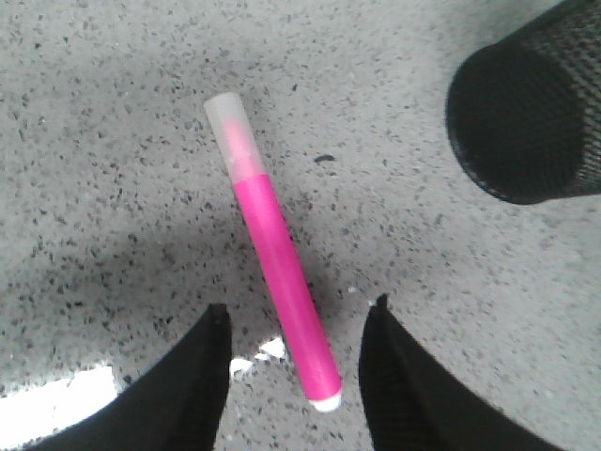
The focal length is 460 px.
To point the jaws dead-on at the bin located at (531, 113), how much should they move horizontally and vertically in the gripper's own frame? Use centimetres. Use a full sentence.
To line the gripper up with the bin located at (531, 113) in its own frame, it should move 9.1 cm right and 4.2 cm up.
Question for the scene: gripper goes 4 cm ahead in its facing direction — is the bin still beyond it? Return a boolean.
true
